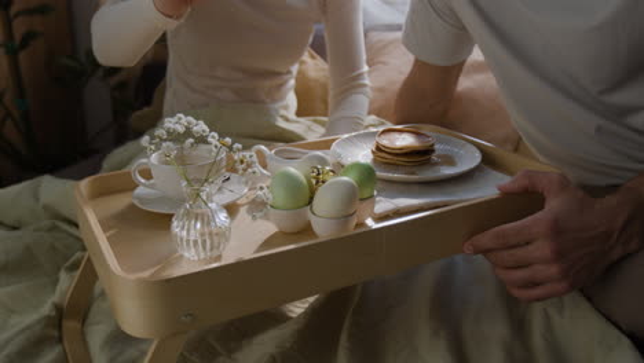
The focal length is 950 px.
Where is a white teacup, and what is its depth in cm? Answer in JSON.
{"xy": [171, 172], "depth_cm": 109.0}
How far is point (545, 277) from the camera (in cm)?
109.8
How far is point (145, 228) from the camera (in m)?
1.083
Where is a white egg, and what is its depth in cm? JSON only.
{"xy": [336, 198], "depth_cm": 102.0}
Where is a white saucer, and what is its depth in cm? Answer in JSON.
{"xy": [427, 172], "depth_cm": 119.2}
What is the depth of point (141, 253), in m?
1.032
